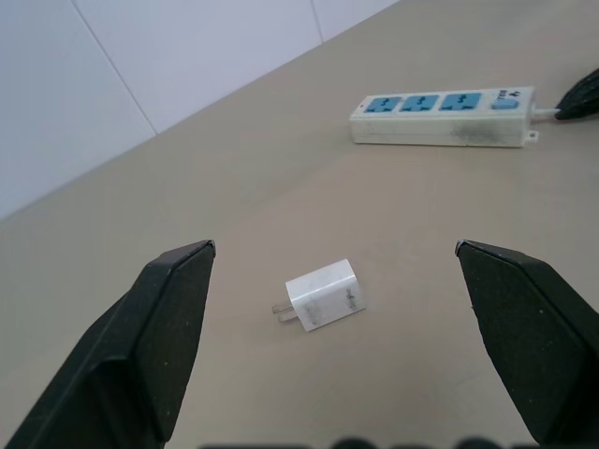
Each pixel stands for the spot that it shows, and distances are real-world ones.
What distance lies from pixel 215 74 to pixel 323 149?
347mm

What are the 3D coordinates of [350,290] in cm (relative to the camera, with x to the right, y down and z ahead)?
(3.3, 4.2, 23.6)

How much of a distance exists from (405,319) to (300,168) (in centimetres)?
23.2

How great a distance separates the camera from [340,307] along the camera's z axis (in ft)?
0.785

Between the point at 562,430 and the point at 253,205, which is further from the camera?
the point at 253,205

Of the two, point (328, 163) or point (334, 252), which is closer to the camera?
point (334, 252)

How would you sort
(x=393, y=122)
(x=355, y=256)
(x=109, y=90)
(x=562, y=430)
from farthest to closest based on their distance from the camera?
(x=109, y=90), (x=393, y=122), (x=355, y=256), (x=562, y=430)

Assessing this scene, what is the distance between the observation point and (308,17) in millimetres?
719

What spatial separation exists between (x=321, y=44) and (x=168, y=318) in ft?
2.633

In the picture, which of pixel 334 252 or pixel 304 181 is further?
pixel 304 181

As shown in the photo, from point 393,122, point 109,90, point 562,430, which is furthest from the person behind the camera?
point 109,90

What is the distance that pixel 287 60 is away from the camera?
733 millimetres

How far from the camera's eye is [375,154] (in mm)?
396

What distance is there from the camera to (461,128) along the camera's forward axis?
0.346 meters

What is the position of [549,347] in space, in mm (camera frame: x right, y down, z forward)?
(45, 22, 66)

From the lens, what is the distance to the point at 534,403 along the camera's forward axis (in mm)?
70

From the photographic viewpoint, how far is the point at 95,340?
0.198 ft

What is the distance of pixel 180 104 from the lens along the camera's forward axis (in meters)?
0.659

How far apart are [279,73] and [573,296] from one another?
731 mm

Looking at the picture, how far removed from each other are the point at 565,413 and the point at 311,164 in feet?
1.227

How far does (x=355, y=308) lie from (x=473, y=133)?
0.213m

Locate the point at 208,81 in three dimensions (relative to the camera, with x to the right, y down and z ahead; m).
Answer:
(-0.165, -0.260, 0.668)

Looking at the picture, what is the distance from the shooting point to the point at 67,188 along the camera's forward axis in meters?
0.617
